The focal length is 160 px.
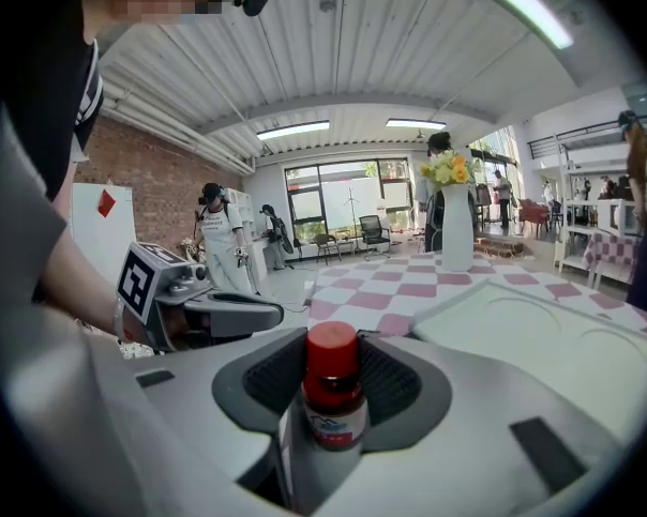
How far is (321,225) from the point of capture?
4.303 m

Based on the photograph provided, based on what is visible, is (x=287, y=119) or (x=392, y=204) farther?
(x=392, y=204)

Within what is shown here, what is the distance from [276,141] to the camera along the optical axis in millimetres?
3154

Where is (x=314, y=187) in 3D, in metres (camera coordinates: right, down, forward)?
(-0.253, -1.877, 4.059)

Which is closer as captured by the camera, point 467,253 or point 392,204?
point 467,253

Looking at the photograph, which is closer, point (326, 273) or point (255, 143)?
point (326, 273)

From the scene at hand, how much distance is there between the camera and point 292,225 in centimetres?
430.5

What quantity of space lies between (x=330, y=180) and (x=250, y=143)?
2.170m

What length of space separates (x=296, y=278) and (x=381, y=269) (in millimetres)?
2832

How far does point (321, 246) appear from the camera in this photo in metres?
3.939

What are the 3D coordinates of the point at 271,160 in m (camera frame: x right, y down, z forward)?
(-1.410, -2.605, 3.784)

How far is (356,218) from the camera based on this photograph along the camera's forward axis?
419.6 cm

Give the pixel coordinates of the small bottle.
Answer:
(334, 377)

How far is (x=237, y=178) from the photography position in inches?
146.96

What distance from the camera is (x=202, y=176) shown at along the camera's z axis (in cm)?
245.9

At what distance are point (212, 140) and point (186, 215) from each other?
162.0cm

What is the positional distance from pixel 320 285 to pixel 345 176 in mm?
4194

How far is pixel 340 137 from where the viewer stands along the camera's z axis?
129.76 inches
